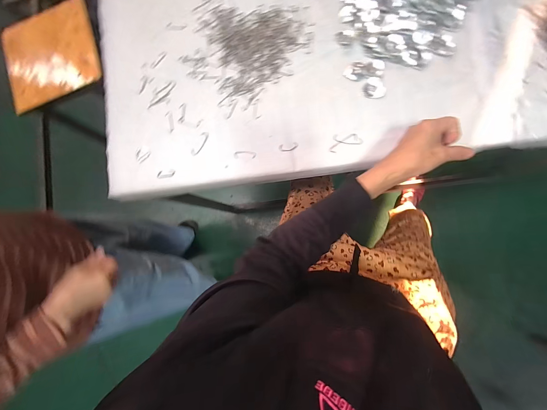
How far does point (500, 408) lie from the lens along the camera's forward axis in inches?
47.28

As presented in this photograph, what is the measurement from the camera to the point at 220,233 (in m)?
1.257

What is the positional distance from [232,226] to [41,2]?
1396 mm

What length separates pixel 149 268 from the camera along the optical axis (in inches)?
27.00

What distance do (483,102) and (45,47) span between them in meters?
1.114

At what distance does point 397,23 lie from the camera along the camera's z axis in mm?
432

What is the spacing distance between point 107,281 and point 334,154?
1.528 ft

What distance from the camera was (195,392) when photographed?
12.6cm

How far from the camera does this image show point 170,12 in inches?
20.55

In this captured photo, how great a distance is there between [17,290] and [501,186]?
1639mm

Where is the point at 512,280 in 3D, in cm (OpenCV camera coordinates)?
(112.4, 35.7, 114.7)

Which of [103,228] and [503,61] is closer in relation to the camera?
[503,61]

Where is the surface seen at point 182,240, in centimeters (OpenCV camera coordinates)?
(-43.1, 16.7, 116.4)

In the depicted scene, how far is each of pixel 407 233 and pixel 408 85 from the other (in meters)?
0.358

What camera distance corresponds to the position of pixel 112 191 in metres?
0.506

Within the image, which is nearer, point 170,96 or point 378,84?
point 378,84

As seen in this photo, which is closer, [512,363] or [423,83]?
[423,83]

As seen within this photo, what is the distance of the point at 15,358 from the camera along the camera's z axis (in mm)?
346

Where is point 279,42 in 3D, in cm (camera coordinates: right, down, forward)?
(1.1, -32.0, 48.2)

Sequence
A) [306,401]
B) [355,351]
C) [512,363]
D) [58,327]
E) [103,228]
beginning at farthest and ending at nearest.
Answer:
[512,363] > [103,228] > [58,327] > [355,351] > [306,401]

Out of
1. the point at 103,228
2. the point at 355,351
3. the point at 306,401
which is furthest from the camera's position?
the point at 103,228

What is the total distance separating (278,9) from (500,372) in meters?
1.800

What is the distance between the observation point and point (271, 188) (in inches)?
51.96
